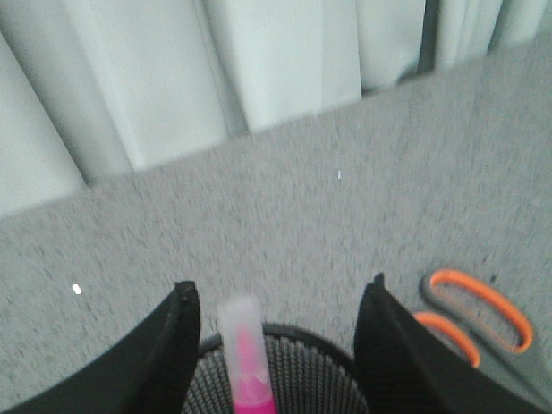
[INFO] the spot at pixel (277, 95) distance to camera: 41 centimetres.
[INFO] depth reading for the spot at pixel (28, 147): 33 centimetres.
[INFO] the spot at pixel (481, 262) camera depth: 30 centimetres.
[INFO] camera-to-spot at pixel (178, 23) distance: 33 centimetres.
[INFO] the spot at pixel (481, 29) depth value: 49 centimetres.
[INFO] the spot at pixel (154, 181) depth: 38 centimetres.
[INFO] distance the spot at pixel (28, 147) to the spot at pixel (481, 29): 47 centimetres.
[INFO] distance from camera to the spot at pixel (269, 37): 36 centimetres.
